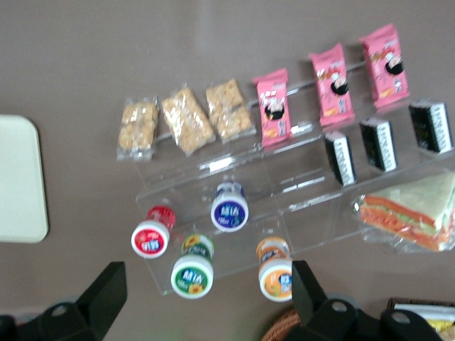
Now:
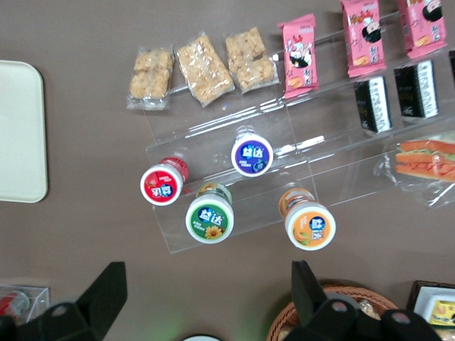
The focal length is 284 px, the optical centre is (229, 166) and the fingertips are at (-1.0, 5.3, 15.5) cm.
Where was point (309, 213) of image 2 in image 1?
[278, 271]
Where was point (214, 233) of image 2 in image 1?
[196, 289]
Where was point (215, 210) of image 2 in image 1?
[196, 271]
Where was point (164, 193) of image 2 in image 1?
[152, 247]
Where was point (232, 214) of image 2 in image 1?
[211, 273]
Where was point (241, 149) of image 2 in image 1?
[219, 208]
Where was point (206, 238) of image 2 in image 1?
[190, 294]
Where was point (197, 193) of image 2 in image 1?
[182, 247]
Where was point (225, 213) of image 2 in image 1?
[205, 274]
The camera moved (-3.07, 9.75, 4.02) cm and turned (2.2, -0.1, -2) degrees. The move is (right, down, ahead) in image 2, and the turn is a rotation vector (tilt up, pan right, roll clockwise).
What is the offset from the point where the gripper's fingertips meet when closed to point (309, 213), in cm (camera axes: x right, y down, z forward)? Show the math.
Match in image 1: (278, 271)
Lens distortion: small
Without the rotation = (278, 271) rotated by (-2.2, 0.1, 2) degrees = (275, 285)
Disparity in y = 285 - 213 = 72 px
Pixels from centre = 285 - 166 = 119 px
Depth = (focal length · move down - pixels from centre · move ahead) / disparity = (284 · 9.75 - 119 · 4.02) / 72 = (2769 - 478.38) / 72 = 2290.62 / 72 = 31.8 cm
Right of the camera = (x - centre x) · depth / focal length = (309 - 229) · 31.8 / 284 = 9.0 cm
Down from the camera = (y - centre y) · depth / focal length = (213 - 166) · 31.8 / 284 = 5.3 cm
From the fingertips = (right, down, depth) - fingertips = (9.0, 5.3, 31.8) - (-1.0, 5.3, 15.5) = (10.0, 0.0, 16.3) cm
If I closed now, would that point be between the fingertips? no
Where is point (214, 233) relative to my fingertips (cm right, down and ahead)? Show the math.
Match in image 1: (196, 289)
Lens distortion: small
Without the rotation = (196, 289) rotated by (-2.2, 0.1, 2) degrees = (191, 301)
Disparity in y = 301 - 233 = 68 px
Pixels from centre = 301 - 166 = 135 px
Depth = (focal length · move down - pixels from centre · move ahead) / disparity = (284 · 9.75 - 135 · 4.02) / 68 = (2769 - 542.7) / 68 = 2226.3 / 68 = 32.7 cm
Right of the camera = (x - centre x) · depth / focal length = (214 - 229) · 32.7 / 284 = -1.7 cm
Down from the camera = (y - centre y) · depth / focal length = (233 - 166) · 32.7 / 284 = 7.7 cm
From the fingertips = (right, down, depth) - fingertips = (-1.7, 7.7, 32.7) - (-1.0, 5.3, 15.5) = (-0.7, 2.4, 17.2) cm
If I closed now, would that point be between the fingertips? no
